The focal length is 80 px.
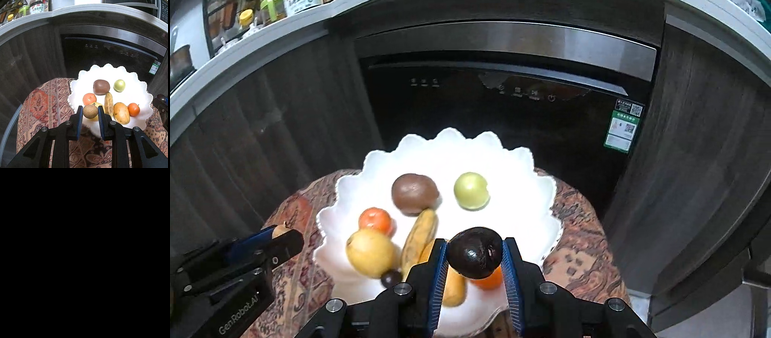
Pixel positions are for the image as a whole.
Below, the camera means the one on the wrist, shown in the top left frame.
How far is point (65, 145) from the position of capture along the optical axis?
0.04m

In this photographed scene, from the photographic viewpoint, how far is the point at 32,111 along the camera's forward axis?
25.3cm

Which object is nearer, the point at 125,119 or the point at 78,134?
the point at 78,134

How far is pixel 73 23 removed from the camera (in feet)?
1.08

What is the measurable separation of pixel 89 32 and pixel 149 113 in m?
0.42

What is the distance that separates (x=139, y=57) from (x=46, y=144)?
17.35 inches

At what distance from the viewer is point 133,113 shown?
7.92 inches

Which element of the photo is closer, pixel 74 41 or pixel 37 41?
pixel 37 41

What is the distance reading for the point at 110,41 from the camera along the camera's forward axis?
33.4 cm

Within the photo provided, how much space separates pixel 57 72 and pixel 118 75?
45.0 centimetres

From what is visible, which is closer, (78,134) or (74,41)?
(78,134)

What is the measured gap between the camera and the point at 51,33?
1.257 feet

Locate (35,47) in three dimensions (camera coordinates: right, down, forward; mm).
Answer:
(-261, -194, 329)

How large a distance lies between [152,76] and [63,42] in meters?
0.57

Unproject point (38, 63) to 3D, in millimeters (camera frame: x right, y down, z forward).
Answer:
(-260, -120, 393)

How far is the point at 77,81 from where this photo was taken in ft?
0.91

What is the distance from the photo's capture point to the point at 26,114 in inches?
9.58

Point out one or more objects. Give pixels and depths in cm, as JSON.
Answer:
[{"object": "brown kiwi", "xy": [101, 87], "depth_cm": 26.4}, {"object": "white scalloped plate", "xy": [136, 82], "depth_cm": 27.0}, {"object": "green fruit", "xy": [119, 85], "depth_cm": 27.5}, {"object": "small round tan longan", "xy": [90, 111], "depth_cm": 11.0}, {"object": "mango", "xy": [121, 112], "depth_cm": 20.3}, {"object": "orange tangerine", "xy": [89, 99], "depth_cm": 24.1}]
